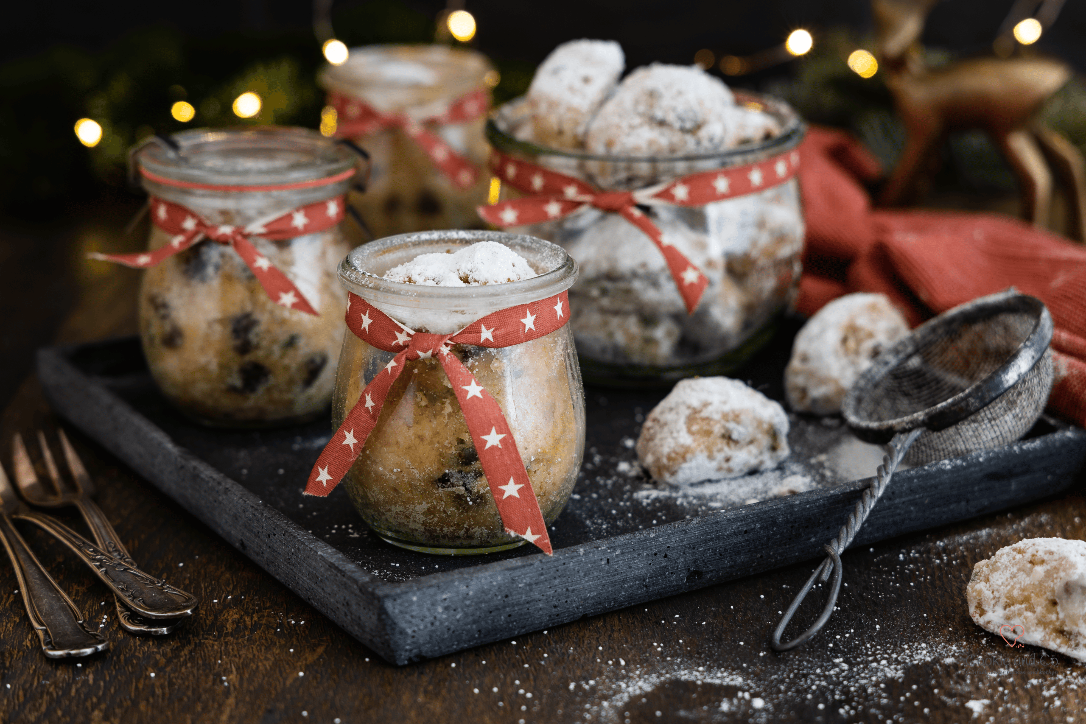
Q: I'm curious how wide the stollen in jar at (455, 400) is. Report lengths in centimetres. Digits only.
A: 7
Q: wondering how long the powdered sugar dusted stollen at (712, 432) is
Report lengths in centimetres. Digits only.
A: 5
Q: Which of the two, the red ribbon with white star at (672, 193) or the stollen in jar at (455, 400), is further from the camera?
A: red ribbon with white star
